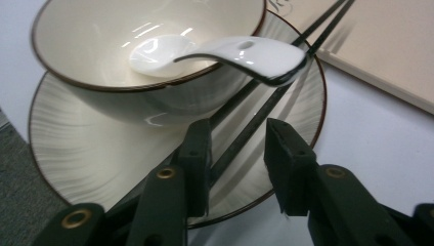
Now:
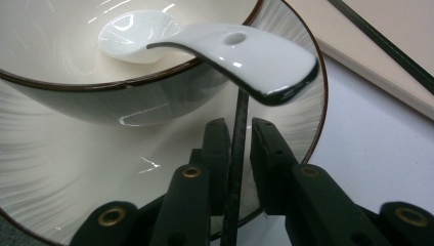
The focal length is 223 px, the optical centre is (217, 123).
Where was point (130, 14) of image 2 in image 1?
[154, 39]
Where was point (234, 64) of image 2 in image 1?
[247, 62]
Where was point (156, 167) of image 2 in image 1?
hidden
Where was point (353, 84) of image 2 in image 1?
[352, 86]
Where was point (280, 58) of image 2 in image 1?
[279, 55]
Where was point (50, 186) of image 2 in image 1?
[94, 182]
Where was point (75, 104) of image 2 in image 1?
[126, 103]
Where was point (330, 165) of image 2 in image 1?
[336, 157]
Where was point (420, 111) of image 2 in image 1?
[415, 105]
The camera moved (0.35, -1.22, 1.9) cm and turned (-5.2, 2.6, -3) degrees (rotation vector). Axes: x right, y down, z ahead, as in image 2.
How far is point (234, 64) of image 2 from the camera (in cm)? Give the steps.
Match in image 1: (247, 62)
Lens distortion: small
Without the rotation = (247, 62) rotated by (5.2, -2.6, 3) degrees = (241, 41)
Shift in y = 41 - 64 = -23 px
Pixels from centre = 41 - 123 = -82 px
Depth = (focal length × move down - pixels from centre × move ahead) / shift = (223 × (-1.22) - (-82) × 1.9) / (-23) = (-272.06 - (-155.8)) / (-23) = -116.26 / (-23) = 5.1 cm
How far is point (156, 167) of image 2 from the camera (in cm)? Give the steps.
Match in image 1: hidden, so can't triangulate
Depth by eye ≈ 12.0 cm
